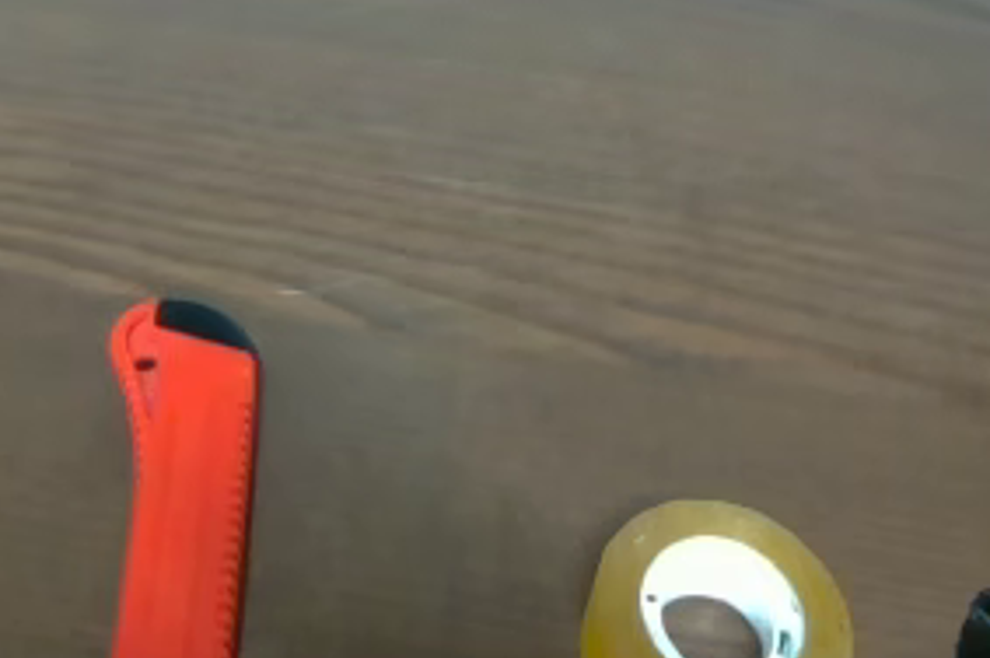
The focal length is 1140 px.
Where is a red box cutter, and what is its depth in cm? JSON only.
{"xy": [183, 358], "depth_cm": 28.2}
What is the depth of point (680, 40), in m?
0.44
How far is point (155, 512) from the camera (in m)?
0.25
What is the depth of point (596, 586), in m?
0.25
